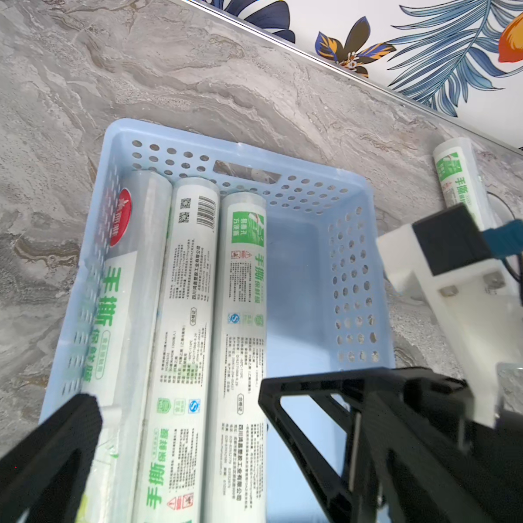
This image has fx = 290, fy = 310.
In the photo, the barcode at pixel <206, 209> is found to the left of the gripper.
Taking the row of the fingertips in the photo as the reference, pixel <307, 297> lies above it.
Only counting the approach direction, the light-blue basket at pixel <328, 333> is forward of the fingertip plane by 18.1 cm.
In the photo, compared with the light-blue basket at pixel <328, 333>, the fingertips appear lower.
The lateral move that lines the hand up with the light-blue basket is 10.3 cm right.
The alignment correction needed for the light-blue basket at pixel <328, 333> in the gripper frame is 10.3 cm right and 13.4 cm down.
